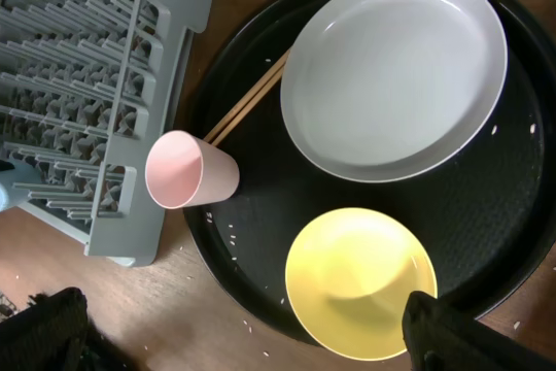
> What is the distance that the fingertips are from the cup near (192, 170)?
The cup near (192, 170) is 27.5cm away.
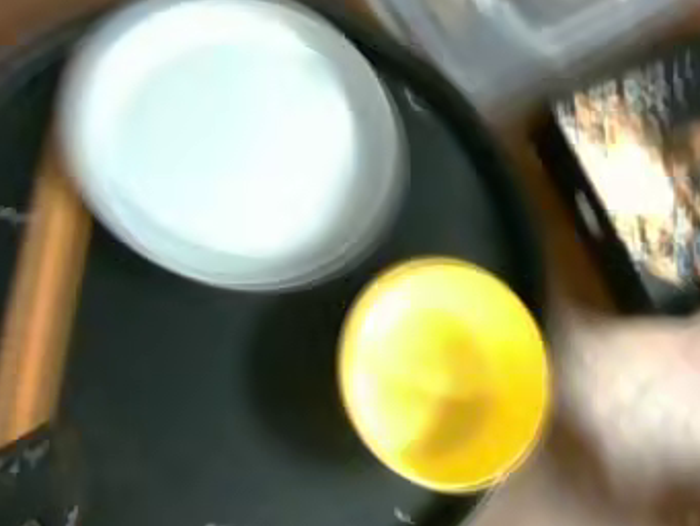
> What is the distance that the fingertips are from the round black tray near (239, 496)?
The round black tray near (239, 496) is 28.8cm away.
